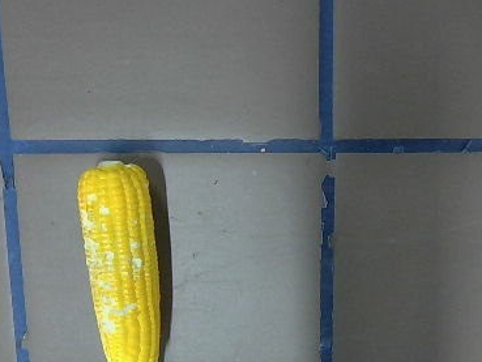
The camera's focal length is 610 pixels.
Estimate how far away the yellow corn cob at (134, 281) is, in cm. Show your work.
Actual size ≈ 4.6 cm
Edges: (92, 287), (157, 278)
Apparent size = √((157 - 92)² + (287 - 278)²) = 66 px
Distance from the camera = focal length × actual size / apparent size = 610 × 4.6 / 66 = 42.5 cm
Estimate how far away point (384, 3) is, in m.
0.43
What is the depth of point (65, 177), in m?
0.46
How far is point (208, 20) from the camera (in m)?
0.44
